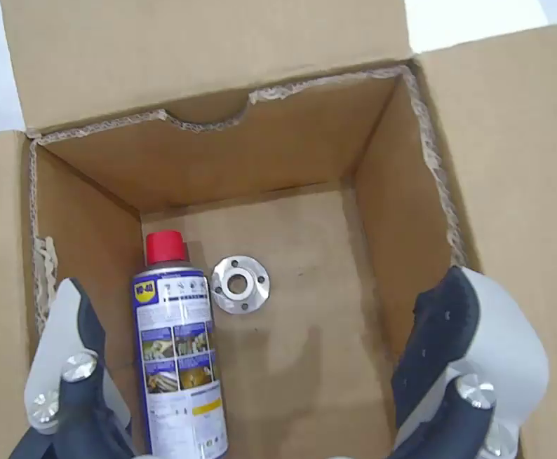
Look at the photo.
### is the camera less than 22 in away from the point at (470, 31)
Yep.

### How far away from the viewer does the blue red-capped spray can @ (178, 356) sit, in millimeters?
243

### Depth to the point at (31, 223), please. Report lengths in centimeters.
18.4

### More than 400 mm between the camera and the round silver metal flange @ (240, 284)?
Nope.

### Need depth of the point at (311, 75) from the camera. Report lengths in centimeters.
19.6

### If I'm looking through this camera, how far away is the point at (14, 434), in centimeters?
14.7

